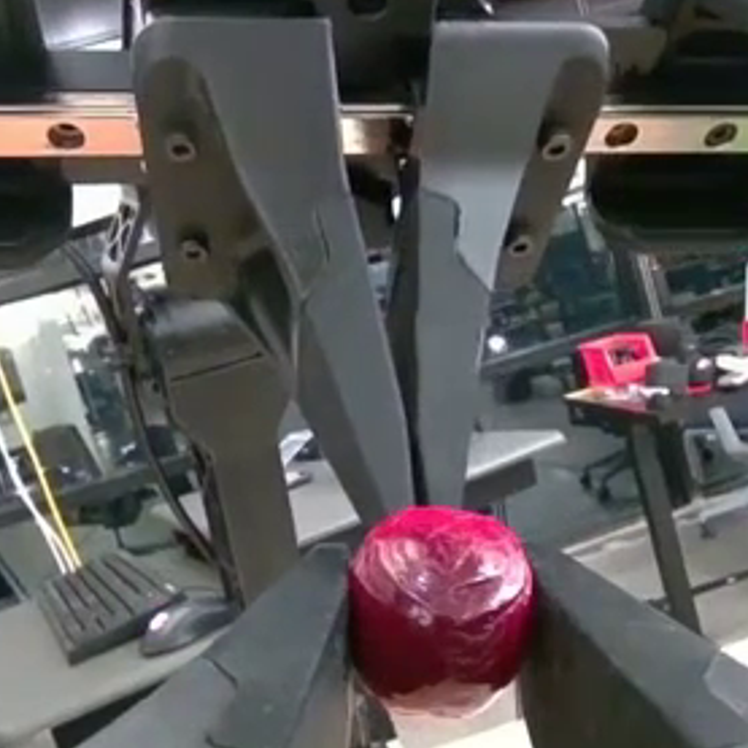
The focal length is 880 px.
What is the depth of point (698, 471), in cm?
394.6
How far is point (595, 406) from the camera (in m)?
2.706
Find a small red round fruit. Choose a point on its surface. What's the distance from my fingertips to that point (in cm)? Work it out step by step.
Where the fingertips would meet: pixel (445, 578), depth ≈ 10.9 cm
Small red round fruit: pixel (441, 576), depth ≈ 9.1 cm
Forward = object depth − fingertip depth = 9.1 − 10.9 = -1.8 cm
Right of the fingertips ≈ -0.2 cm
Down from the fingertips ≈ -0.3 cm
Distance = √(forward² + right² + down²) = √((-1.8)² + (-0.2)² + (-0.3)²) = 1.8 cm
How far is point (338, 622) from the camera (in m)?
0.085
